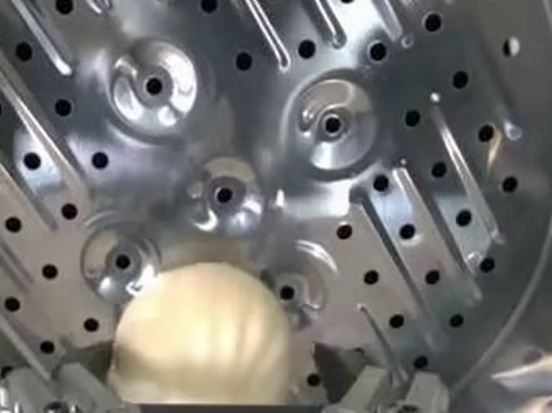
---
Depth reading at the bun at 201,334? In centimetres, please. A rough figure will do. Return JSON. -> {"result_cm": 20}
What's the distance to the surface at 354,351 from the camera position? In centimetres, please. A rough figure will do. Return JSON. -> {"result_cm": 25}
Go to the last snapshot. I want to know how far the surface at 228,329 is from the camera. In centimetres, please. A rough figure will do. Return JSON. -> {"result_cm": 20}
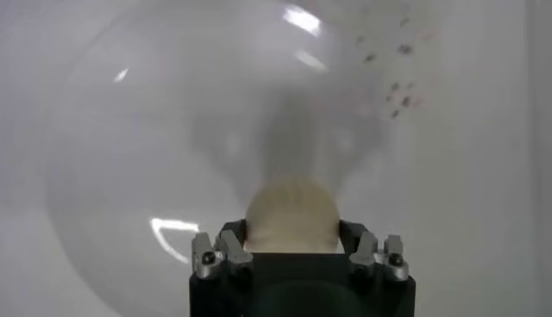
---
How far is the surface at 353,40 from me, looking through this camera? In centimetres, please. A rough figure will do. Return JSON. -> {"result_cm": 29}
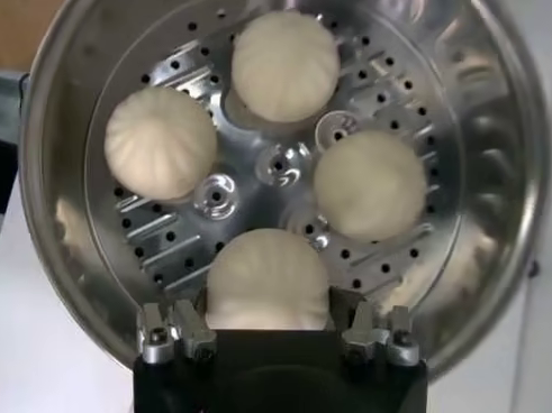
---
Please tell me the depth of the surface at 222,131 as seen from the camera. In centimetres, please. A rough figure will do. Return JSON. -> {"result_cm": 28}
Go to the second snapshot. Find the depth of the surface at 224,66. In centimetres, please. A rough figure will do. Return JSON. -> {"result_cm": 27}
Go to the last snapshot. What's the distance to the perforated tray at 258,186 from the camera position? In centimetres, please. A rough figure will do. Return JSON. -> {"result_cm": 27}
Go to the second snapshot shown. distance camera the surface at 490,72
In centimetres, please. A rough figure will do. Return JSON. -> {"result_cm": 31}
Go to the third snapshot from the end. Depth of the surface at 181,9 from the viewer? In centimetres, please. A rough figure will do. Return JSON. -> {"result_cm": 20}
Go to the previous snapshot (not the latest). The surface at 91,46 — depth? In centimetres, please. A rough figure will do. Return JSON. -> {"result_cm": 26}
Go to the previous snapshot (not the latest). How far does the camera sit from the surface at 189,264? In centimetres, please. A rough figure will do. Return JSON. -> {"result_cm": 28}
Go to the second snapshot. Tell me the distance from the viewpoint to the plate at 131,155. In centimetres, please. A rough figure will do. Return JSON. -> {"result_cm": 27}
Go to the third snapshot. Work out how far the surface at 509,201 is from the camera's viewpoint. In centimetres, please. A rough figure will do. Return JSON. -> {"result_cm": 22}
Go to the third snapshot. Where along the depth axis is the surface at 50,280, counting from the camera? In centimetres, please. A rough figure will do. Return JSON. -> {"result_cm": 19}
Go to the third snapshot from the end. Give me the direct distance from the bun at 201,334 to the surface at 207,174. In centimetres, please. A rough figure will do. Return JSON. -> {"result_cm": 6}
